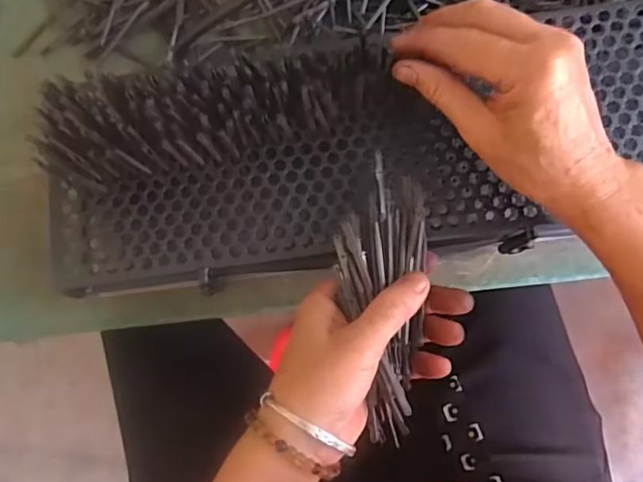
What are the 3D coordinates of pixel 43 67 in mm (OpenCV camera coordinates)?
(-244, -152, 452)

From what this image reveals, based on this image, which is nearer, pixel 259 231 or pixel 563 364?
pixel 259 231

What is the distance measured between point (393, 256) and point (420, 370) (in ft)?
0.225

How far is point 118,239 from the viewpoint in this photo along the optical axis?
1.119 feet

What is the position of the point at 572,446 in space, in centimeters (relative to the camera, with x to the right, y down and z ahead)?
(20.4, 16.7, 42.7)

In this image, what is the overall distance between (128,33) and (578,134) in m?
0.370

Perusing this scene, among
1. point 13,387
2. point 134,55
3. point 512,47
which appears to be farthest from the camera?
point 13,387

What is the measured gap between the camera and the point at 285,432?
0.868 feet

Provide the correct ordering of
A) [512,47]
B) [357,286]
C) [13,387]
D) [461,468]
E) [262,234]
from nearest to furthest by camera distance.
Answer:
[512,47], [357,286], [262,234], [461,468], [13,387]

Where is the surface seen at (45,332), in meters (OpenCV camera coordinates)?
(-0.228, 0.076, 0.429)

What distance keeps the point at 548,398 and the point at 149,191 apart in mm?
363

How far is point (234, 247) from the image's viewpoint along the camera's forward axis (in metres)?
0.334

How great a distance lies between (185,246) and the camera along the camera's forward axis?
33.7cm

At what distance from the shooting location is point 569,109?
24.7cm

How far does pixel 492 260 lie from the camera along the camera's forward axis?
40.9cm

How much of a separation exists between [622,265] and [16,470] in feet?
3.678

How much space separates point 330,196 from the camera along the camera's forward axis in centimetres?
33.7

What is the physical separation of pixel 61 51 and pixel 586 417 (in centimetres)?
55.6

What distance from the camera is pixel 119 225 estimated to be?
342 millimetres

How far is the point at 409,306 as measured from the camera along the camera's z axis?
285mm

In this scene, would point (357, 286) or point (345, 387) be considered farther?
point (357, 286)

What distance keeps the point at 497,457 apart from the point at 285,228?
0.814 feet

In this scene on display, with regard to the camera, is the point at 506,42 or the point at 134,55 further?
the point at 134,55
